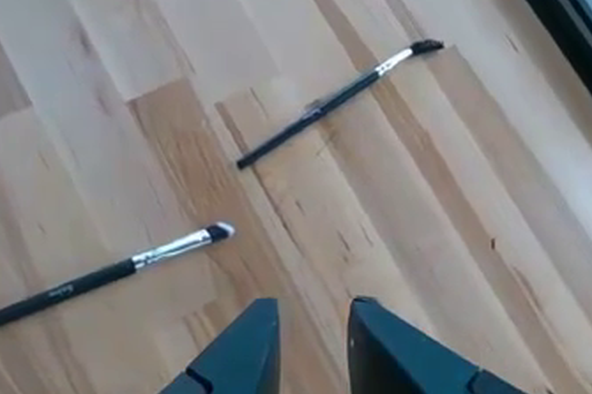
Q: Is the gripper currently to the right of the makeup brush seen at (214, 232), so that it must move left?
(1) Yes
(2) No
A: 1
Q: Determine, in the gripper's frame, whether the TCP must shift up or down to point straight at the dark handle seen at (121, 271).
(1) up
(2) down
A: 2
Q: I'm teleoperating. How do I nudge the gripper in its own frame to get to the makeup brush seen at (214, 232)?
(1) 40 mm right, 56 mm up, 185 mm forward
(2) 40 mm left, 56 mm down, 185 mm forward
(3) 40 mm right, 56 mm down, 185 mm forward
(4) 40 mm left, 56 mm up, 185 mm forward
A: 2
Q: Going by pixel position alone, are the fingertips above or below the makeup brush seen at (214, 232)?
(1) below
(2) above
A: 1
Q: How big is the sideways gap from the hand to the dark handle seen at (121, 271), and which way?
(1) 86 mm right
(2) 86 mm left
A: 2
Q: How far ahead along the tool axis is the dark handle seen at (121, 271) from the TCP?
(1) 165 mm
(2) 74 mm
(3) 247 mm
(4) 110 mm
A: 1
